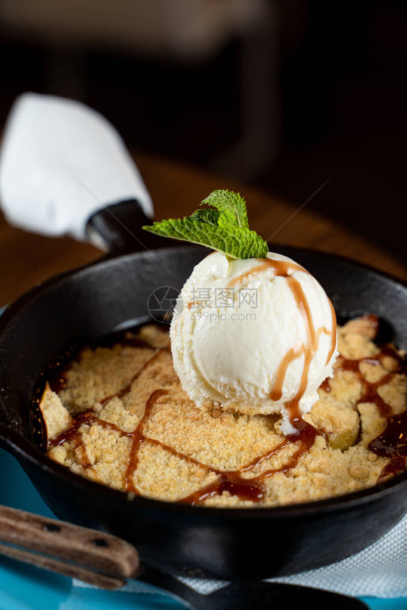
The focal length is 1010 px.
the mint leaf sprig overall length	4cm
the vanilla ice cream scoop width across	6cm
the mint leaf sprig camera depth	33cm
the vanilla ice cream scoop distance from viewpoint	32cm
